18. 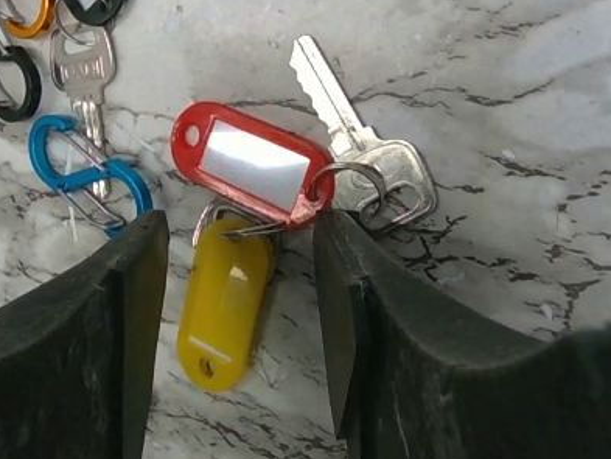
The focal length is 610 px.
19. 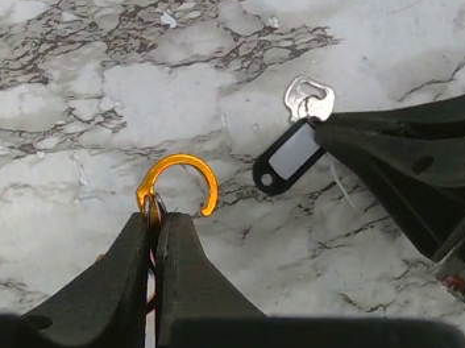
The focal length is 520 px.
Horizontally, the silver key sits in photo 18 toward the right.
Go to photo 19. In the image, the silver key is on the right.
